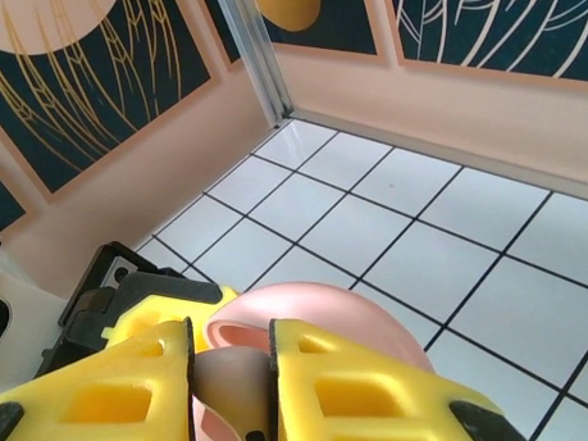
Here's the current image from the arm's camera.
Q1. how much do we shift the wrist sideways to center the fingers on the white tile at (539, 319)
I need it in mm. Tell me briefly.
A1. For the white tile at (539, 319): 269 millimetres to the right.

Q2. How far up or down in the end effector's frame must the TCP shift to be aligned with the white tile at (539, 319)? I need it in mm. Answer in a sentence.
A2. The gripper's vertical error to the white tile at (539, 319), expressed in its own frame, is 238 millimetres down.

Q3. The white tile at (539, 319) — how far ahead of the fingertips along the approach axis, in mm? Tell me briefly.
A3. Roughly 258 millimetres ahead of the tips.

